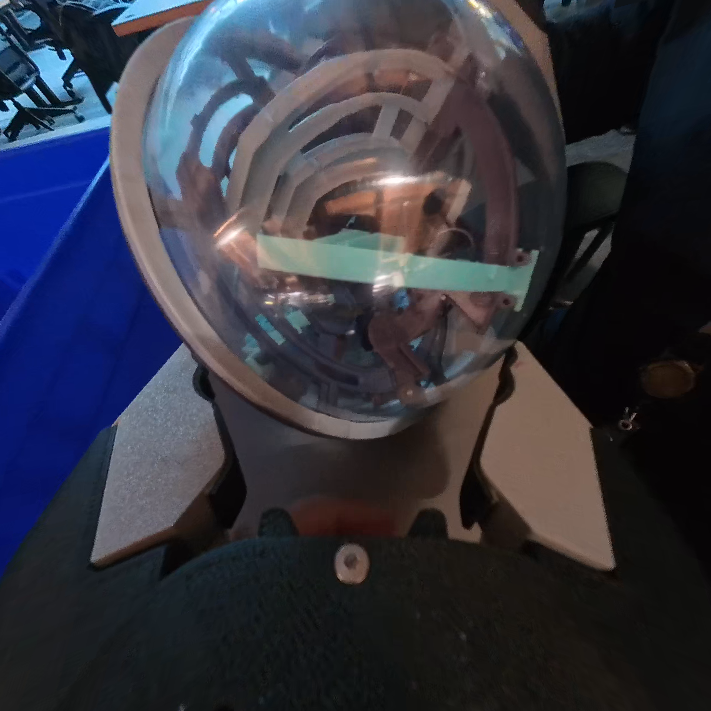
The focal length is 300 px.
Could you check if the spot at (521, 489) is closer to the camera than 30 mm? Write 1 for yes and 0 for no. 0
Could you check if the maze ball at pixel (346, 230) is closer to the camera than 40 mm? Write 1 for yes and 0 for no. 0
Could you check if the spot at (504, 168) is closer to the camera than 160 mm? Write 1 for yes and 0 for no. 1
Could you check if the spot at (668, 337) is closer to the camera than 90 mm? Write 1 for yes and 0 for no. 0
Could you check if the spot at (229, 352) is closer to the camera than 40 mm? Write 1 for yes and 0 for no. 0
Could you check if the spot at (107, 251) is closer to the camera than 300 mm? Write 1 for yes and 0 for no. 1
